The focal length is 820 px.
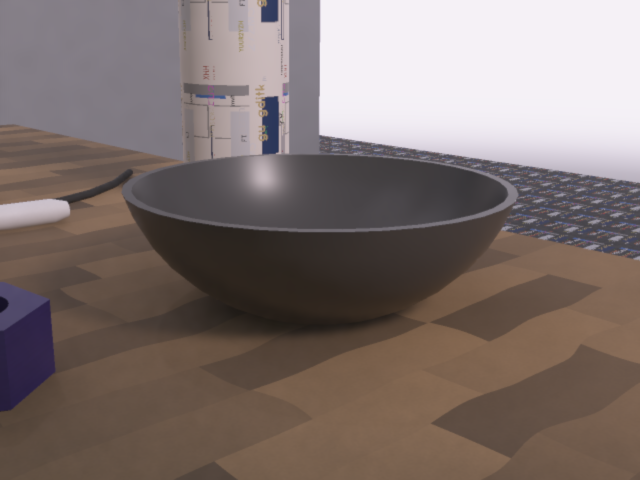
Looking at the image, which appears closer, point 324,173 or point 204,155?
point 324,173

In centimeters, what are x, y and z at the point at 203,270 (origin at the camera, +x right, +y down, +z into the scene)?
(-3.3, 0.9, 22.9)

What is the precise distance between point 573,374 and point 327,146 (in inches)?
226.53

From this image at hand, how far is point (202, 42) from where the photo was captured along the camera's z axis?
376 millimetres

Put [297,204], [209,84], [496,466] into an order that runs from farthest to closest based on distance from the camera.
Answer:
[209,84] > [297,204] > [496,466]

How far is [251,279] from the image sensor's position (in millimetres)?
223

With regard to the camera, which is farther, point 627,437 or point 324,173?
point 324,173

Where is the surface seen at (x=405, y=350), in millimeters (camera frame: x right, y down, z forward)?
(24, 31, 233)

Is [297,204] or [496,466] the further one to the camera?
[297,204]

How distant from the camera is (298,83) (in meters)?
5.134

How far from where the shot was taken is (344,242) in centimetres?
21.0

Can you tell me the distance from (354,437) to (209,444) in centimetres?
3.2

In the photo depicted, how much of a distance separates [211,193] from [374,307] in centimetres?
9.9

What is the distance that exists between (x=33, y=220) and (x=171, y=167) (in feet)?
0.326

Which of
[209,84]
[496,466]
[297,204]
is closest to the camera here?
[496,466]

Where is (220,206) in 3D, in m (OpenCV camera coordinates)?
(-0.038, -0.013, 0.309)

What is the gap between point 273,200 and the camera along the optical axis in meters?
0.321

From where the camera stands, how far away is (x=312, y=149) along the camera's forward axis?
5.388 m

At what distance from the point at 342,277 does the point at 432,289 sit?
0.117 ft

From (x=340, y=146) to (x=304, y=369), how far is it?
576.0cm

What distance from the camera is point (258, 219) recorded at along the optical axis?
1.034ft

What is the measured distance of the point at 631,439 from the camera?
184 mm

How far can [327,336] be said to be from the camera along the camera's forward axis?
24.3cm
